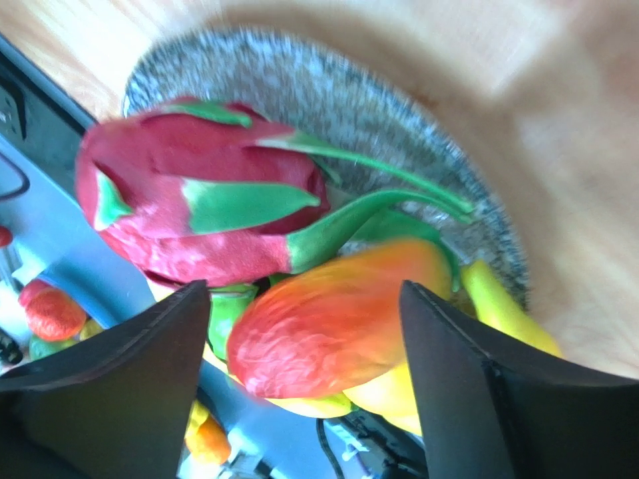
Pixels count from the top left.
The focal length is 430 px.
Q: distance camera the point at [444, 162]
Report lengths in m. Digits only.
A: 0.174
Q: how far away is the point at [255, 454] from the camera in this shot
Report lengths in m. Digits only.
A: 0.821
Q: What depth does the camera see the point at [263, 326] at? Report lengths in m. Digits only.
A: 0.152
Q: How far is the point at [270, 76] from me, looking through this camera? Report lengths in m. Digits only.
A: 0.200
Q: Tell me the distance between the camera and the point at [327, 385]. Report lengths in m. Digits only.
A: 0.150
